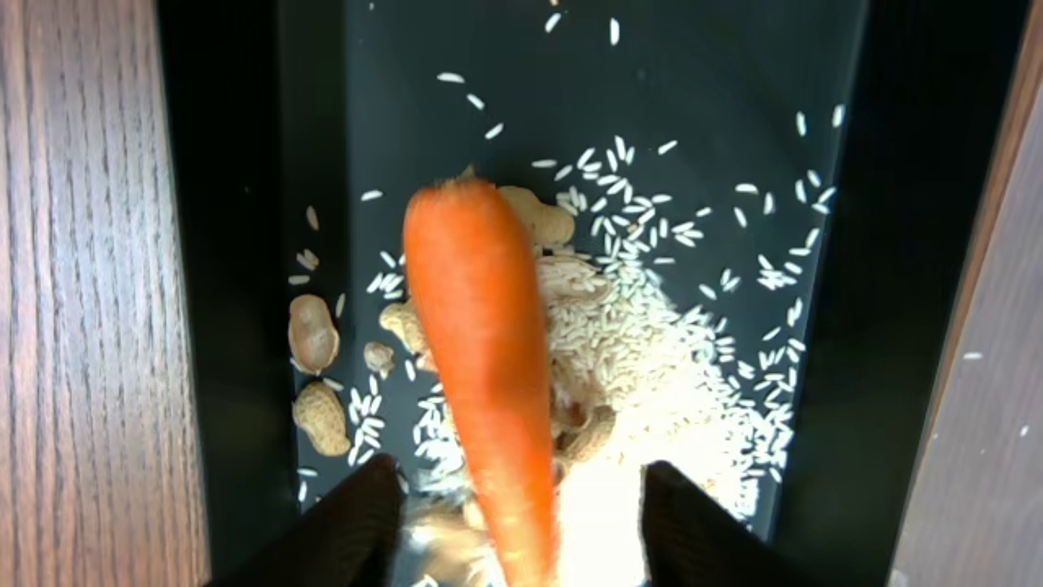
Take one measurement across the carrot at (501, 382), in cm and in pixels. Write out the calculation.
Actual span ≈ 2.7 cm
Edges: (446, 393), (548, 374)
Span in pixels = √((548 − 446)² + (393 − 374)²) = 104 px
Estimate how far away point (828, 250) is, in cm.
16.8
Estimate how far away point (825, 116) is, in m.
0.16
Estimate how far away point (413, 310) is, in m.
0.15
